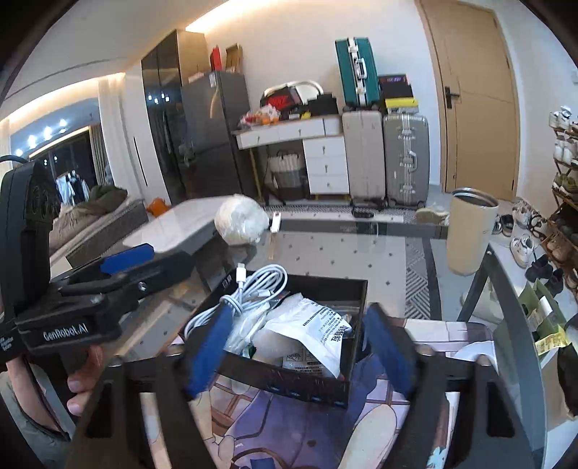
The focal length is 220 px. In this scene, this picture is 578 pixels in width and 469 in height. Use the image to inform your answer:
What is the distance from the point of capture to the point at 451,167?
5.292ft

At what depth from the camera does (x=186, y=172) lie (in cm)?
227.1

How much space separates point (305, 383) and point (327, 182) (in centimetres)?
173.7

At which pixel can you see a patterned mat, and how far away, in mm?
[275, 426], 164 mm

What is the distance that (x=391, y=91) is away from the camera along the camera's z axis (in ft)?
4.03

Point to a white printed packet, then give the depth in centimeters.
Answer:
[311,328], 16.3 centimeters

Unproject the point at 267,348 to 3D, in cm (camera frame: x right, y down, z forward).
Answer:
(-2.7, 8.4, 17.5)

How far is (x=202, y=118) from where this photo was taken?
5.634 ft

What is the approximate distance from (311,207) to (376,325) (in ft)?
5.83

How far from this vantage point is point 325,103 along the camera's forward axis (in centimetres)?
143.6

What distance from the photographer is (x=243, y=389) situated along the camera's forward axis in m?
0.20

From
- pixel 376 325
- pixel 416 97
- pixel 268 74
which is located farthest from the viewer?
pixel 268 74

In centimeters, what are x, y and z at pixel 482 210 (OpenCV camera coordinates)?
(24.5, -5.4, 22.1)

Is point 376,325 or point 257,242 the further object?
point 257,242

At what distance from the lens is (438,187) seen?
1.76 metres

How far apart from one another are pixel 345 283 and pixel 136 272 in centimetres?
19.6

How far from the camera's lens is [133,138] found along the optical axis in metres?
2.25

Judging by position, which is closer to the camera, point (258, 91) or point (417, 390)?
point (417, 390)

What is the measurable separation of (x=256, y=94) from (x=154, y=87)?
1397 millimetres

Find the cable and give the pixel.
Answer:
(260,285)
